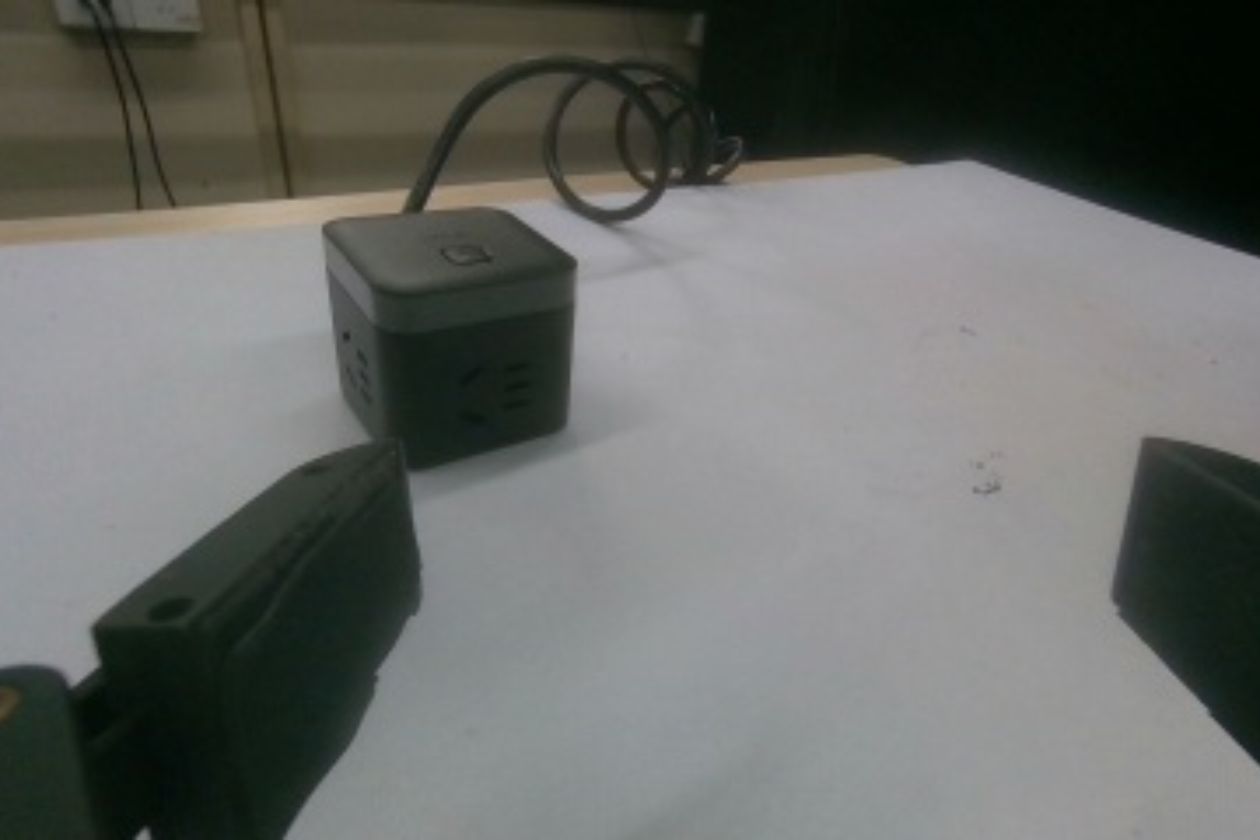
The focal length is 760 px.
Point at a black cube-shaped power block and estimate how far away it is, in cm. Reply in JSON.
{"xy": [449, 281], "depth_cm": 19.9}
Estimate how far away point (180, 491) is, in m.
0.202
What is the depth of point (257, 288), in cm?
30.3
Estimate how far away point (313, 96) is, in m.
1.308
